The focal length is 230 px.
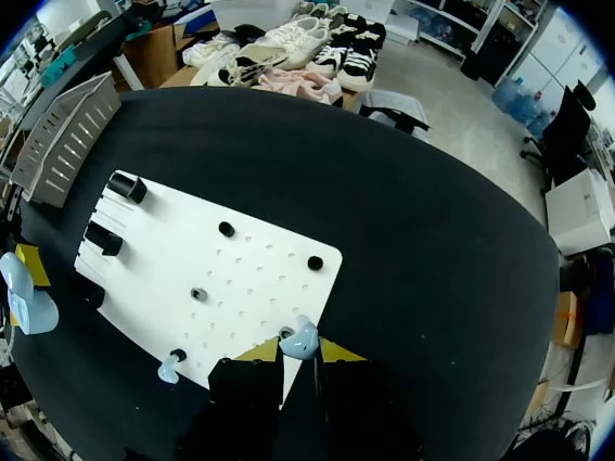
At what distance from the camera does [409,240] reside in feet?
0.67

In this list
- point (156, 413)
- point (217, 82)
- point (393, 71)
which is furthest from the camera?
point (393, 71)

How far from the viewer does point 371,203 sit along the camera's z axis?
213 mm

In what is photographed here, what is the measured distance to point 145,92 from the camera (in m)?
0.28

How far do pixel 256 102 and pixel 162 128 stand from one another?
0.435ft

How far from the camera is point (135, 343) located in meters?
0.16

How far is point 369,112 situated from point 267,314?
107.4 centimetres

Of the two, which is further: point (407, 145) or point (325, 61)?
point (325, 61)

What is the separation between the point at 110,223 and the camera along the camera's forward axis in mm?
192

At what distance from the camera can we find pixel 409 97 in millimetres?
1280

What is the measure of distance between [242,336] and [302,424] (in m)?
0.10

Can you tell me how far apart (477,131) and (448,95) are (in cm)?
40.0

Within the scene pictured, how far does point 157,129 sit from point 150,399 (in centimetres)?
33.2

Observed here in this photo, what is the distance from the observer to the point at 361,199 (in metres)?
0.21

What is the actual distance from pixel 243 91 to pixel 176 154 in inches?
4.87

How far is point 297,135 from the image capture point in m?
0.23

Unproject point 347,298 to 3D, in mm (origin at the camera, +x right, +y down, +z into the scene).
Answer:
(34, 57, 185)

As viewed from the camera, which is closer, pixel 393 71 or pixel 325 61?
pixel 325 61

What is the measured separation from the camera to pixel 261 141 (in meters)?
0.23

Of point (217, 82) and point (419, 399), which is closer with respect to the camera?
point (419, 399)

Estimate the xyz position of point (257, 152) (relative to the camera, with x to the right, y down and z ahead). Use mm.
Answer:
(-51, -83, 227)

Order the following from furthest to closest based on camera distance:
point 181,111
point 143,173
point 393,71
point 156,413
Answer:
point 393,71 → point 181,111 → point 143,173 → point 156,413

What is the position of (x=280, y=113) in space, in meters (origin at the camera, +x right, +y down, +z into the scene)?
(-0.031, -0.140, 0.246)
